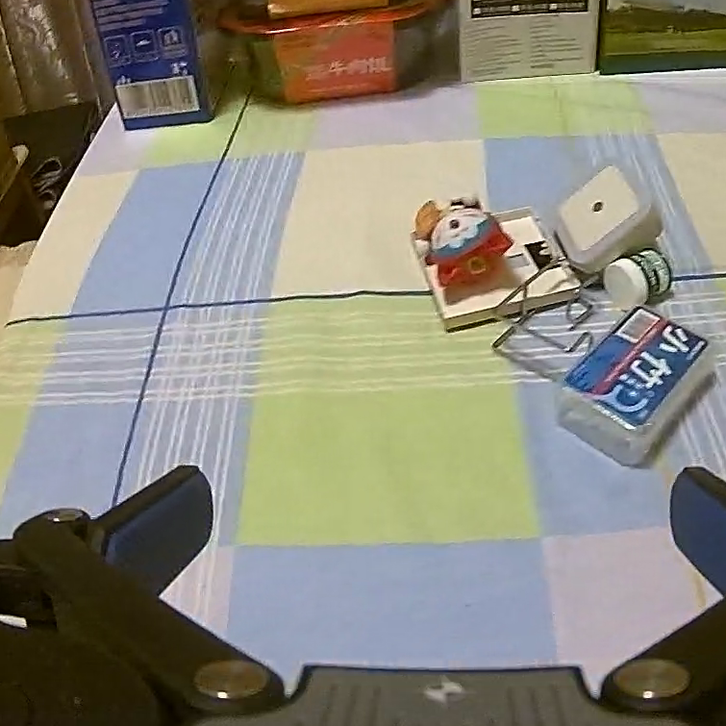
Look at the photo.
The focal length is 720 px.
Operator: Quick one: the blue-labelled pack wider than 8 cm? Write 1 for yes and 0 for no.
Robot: 0
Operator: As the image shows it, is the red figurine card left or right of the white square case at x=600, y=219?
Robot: Left.
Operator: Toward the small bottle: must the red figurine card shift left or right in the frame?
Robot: Right.
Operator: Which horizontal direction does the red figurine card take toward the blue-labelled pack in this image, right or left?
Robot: Right.
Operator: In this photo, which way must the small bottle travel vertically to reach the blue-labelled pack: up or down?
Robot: Down.
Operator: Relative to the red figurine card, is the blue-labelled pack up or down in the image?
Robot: Down.
